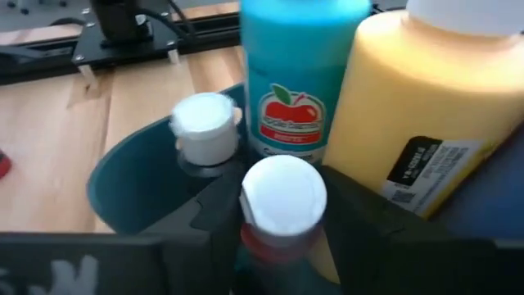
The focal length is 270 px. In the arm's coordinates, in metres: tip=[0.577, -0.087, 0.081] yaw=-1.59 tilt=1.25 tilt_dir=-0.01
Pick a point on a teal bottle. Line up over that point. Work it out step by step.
Teal bottle: at (299, 74)
Spot straight below the gripper: (281, 279)
Offset right in the image ≈ 0.006 m
Offset up in the image ≈ 0.018 m
Image right, in the arm's axes = (cos(yaw), sin(yaw)) = (cos(-1.59), sin(-1.59)) = (-0.019, -1.000)
Image up, in the arm's axes = (-sin(yaw), cos(yaw)) = (1.000, -0.019)
Move = offset right * image right + offset up * image up = 0.006 * (-0.019, -1.000) + 0.018 * (1.000, -0.019) = (0.018, -0.006) m
Target = tip + move = (0.577, -0.087) + (0.018, -0.006) = (0.595, -0.093) m
Length of the move = sqrt(0.018^2 + (-0.006)^2) = 0.019 m
Already lined up (within 0.02 m)? 0.019 < 0.02, so yes
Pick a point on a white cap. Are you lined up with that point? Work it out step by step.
White cap: at (282, 197)
Spot straight below the gripper: (281, 279)
Offset right in the image ≈ -0.003 m
Offset up in the image ≈ -0.018 m (measured in the arm's xy plane; from this camera angle, the point appears above the landing spot)
Image right, in the arm's axes = (cos(yaw), sin(yaw)) = (cos(-1.59), sin(-1.59)) = (-0.019, -1.000)
Image up, in the arm's axes = (-sin(yaw), cos(yaw)) = (1.000, -0.019)
Move = offset right * image right + offset up * image up = -0.003 * (-0.019, -1.000) + (-0.018) * (1.000, -0.019) = (-0.018, 0.003) m
Target = tip + move = (0.577, -0.087) + (-0.018, 0.003) = (0.559, -0.084) m
Length of the move = sqrt((-0.018)^2 + 0.003^2) = 0.018 m
Lined up (within 0.02 m)? 0.018 < 0.02, so yes
